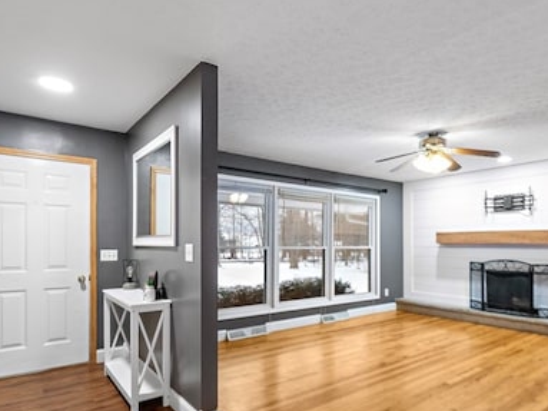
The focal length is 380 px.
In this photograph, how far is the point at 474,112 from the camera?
134 inches

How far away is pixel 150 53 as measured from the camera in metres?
2.56

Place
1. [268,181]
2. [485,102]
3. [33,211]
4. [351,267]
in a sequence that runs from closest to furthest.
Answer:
[485,102] < [33,211] < [268,181] < [351,267]

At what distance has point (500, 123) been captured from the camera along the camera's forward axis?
12.1 ft

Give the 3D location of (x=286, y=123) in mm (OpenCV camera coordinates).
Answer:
(149, -810, 3909)

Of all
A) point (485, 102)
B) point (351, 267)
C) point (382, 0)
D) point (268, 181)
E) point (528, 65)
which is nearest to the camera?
point (382, 0)

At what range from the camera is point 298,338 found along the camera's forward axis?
4.88 metres

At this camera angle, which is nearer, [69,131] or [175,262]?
[175,262]

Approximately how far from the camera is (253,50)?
8.06ft

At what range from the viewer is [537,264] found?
523 centimetres

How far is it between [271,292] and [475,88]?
368cm

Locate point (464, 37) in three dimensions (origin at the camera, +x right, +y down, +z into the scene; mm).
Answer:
(1117, -968, 2203)

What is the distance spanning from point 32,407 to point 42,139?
2.36m

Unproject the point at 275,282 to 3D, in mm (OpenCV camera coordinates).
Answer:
(42, 1126, 5431)

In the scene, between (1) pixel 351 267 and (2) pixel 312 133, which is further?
(1) pixel 351 267

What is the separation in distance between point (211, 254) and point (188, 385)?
951mm

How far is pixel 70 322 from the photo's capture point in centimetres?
380

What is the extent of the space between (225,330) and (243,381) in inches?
62.3

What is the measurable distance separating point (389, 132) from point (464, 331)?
3.11 m

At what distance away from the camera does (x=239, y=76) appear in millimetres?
2830

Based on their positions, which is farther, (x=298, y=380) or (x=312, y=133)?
(x=312, y=133)

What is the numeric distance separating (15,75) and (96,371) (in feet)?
8.45

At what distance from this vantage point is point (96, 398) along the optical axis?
3009 millimetres
